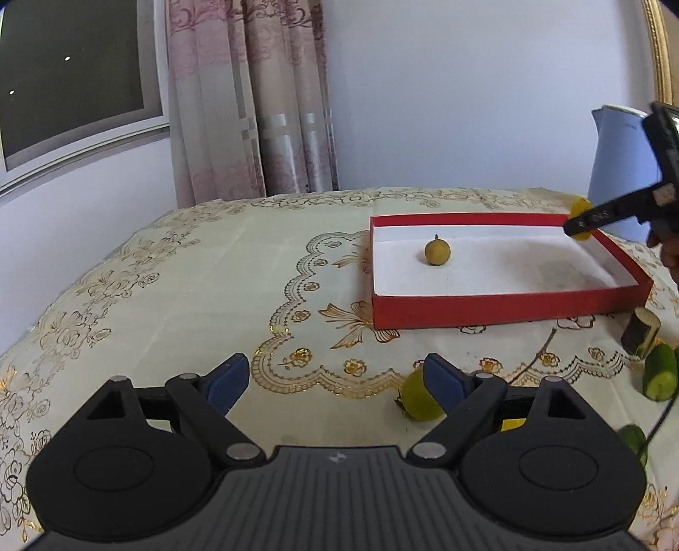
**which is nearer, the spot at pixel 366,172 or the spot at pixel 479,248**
the spot at pixel 479,248

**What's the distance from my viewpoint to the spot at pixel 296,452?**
6.0 cm

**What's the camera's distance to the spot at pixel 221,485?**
4.8 cm

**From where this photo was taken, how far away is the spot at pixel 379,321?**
26.0 cm

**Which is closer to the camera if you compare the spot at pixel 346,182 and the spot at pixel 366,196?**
the spot at pixel 366,196

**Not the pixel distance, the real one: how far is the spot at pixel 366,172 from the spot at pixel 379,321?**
114.7 cm

